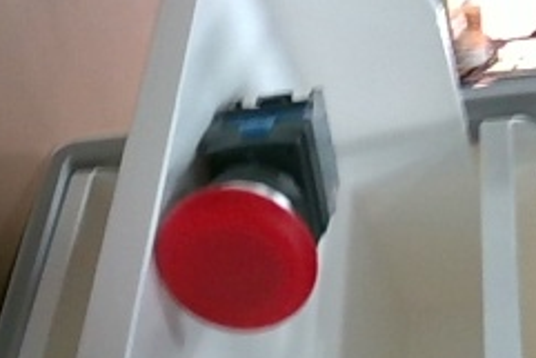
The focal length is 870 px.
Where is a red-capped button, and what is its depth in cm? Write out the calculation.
Location: (234, 254)
Opposite edges: (170, 290), (304, 224)
Apparent size = sqrt((304 - 170)^2 + (290 - 224)^2) = 149 px
Actual size: about 3.6 cm
Depth = focal length * actual size / apparent size = 870 * 3.6 / 149 = 21.0 cm
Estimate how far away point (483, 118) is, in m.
0.364
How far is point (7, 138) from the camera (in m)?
0.409
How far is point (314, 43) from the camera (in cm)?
31.6
